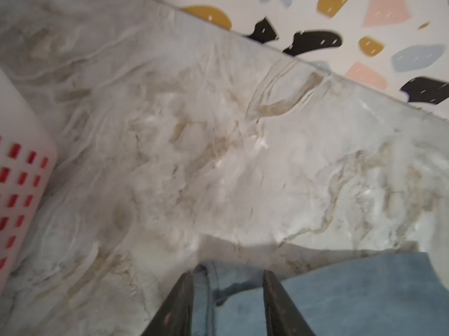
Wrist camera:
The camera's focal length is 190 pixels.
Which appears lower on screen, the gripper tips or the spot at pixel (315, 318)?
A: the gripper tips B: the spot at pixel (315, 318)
B
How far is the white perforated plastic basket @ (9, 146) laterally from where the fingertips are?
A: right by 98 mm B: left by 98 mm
B
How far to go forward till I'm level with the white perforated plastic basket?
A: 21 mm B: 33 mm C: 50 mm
A
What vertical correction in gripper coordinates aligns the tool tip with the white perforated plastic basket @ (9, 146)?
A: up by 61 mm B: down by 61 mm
A
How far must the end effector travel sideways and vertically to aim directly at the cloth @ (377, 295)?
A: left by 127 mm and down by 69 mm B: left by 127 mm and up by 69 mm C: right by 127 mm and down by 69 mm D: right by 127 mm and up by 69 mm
C
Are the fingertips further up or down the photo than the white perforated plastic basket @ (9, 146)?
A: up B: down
B
